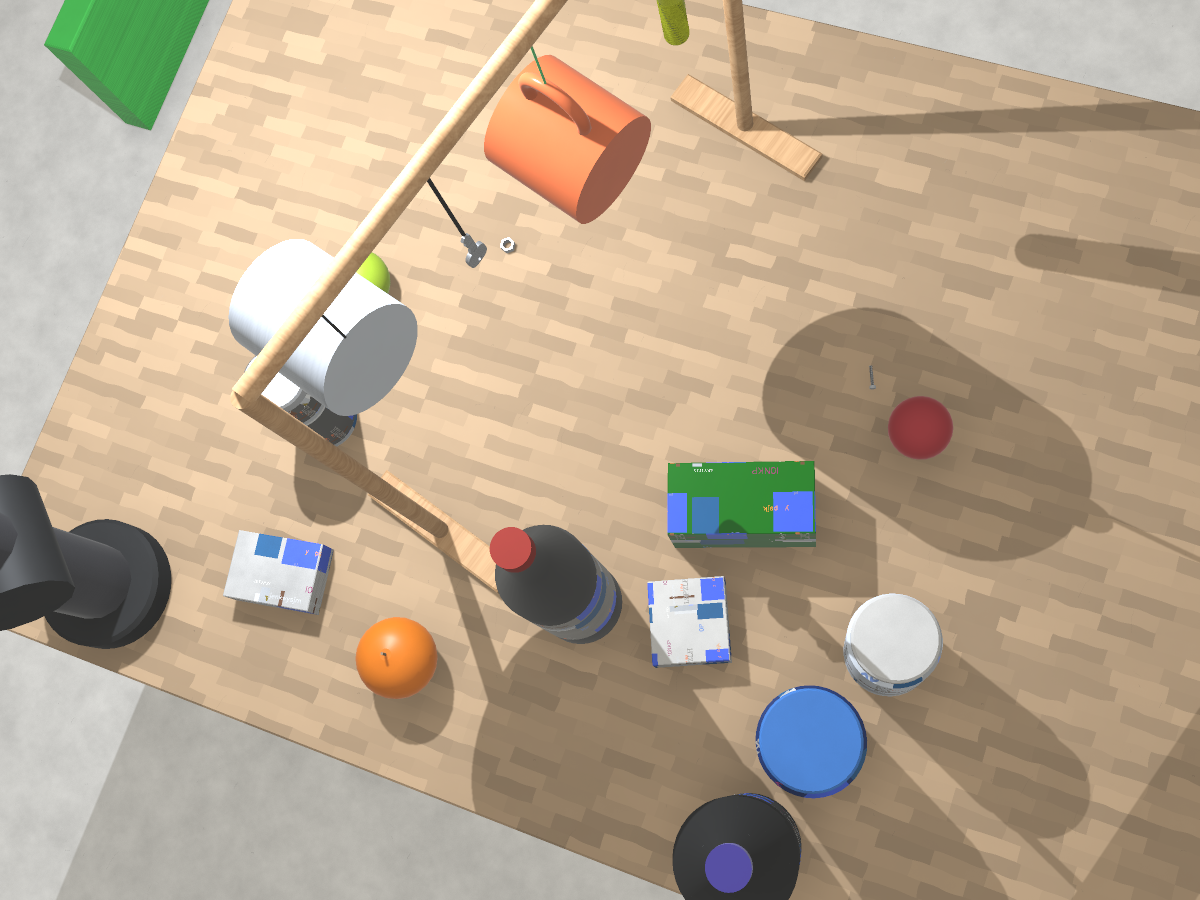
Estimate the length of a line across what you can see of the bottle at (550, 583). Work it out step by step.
Real size ~ 7.3 cm
Opposite edges: (519, 615), (586, 548)
Size in pixels = sqrt((586 - 519)**2 + (615 - 548)**2) = 95 px
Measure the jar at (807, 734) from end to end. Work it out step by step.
Real size ~ 8.5 cm
Opposite edges: (786, 691), (836, 792)
Size in pixels = sqrt((836 - 786)**2 + (792 - 691)**2) = 113 px
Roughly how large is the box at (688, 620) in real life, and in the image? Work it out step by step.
Real size ~ 7.5 cm
Opposite edges: (686, 579), (692, 664)
Size in pixels = sqrt((692 - 686)**2 + (664 - 579)**2) = 85 px
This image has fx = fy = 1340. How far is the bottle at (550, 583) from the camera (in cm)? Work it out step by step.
Distance from the camera = focal length * real size / size in pixels = 1340 * 7.3 / 95 = 103.0 cm
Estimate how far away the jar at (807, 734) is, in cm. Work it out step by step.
Distance from the camera = focal length * real size / size in pixels = 1340 * 8.5 / 113 = 100.8 cm
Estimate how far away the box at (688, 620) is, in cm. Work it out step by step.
Distance from the camera = focal length * real size / size in pixels = 1340 * 7.5 / 85 = 118.2 cm
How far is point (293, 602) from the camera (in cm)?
124.0
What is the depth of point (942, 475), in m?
1.21
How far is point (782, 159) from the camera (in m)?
1.29
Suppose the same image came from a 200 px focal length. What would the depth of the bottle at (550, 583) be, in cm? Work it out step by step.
Distance from the camera = focal length * real size / size in pixels = 200 * 7.3 / 95 = 15.4 cm
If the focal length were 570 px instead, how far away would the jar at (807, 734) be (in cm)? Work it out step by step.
Distance from the camera = focal length * real size / size in pixels = 570 * 8.5 / 113 = 42.9 cm
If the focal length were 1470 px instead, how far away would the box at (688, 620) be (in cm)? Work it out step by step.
Distance from the camera = focal length * real size / size in pixels = 1470 * 7.5 / 85 = 129.7 cm
